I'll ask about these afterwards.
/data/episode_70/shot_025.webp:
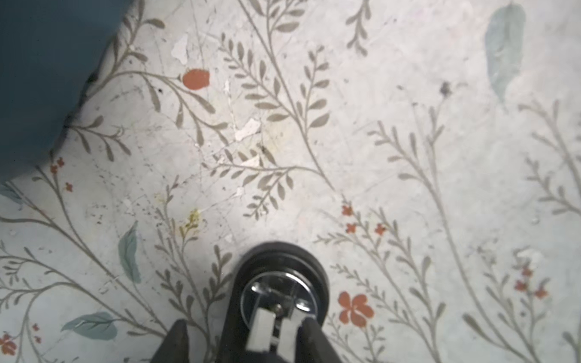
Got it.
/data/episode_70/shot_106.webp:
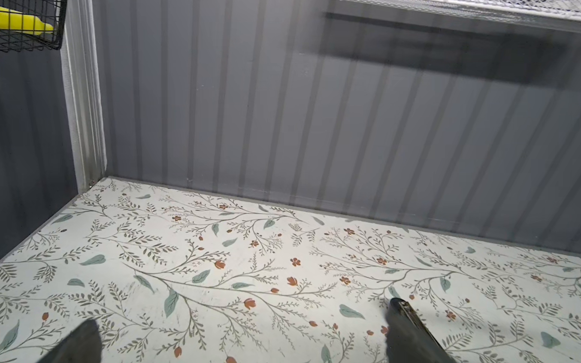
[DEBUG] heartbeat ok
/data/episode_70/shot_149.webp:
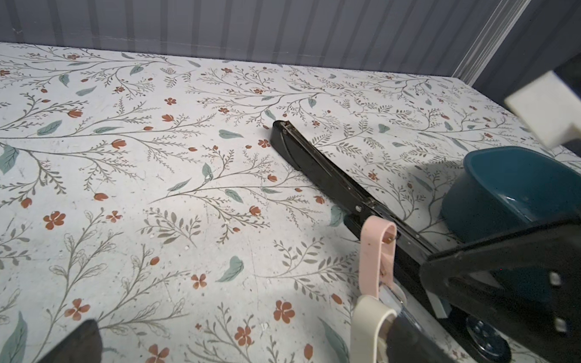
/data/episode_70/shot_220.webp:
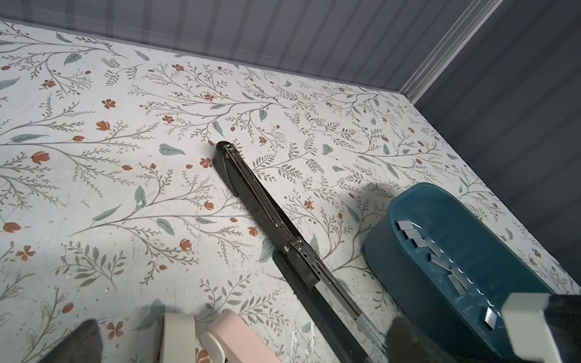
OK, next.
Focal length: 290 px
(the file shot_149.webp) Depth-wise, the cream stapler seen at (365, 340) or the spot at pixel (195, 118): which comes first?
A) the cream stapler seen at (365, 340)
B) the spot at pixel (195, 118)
A

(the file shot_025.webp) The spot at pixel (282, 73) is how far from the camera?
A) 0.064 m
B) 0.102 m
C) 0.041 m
B

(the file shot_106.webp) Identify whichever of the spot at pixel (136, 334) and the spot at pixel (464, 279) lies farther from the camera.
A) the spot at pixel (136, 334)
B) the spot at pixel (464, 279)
B

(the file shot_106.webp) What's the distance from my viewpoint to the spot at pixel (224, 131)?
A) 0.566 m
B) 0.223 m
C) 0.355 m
A

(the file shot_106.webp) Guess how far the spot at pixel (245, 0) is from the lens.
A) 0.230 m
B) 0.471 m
B

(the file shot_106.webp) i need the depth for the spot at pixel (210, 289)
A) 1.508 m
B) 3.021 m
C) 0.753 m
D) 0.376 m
D

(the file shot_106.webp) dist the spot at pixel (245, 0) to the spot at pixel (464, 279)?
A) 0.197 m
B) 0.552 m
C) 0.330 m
B

